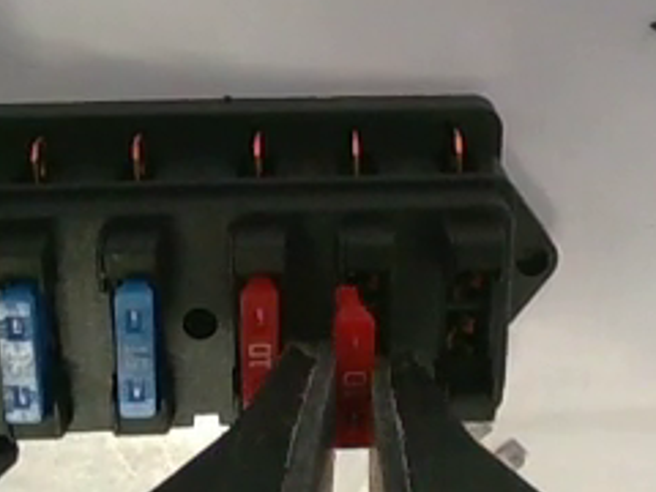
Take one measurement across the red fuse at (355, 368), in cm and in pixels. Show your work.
Real size ≈ 2.2 cm
Edge pixels: (355, 288), (355, 446)
Size in the image = 446 − 288 = 158 px
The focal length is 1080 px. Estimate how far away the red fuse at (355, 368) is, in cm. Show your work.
Depth = focal length × real size / size in the image = 1080 × 2.2 / 158 = 15.0 cm
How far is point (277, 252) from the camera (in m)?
0.149
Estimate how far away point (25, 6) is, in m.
0.162
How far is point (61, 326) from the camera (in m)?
0.155
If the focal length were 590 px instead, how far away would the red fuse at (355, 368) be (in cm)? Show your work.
Depth = focal length × real size / size in the image = 590 × 2.2 / 158 = 8.2 cm
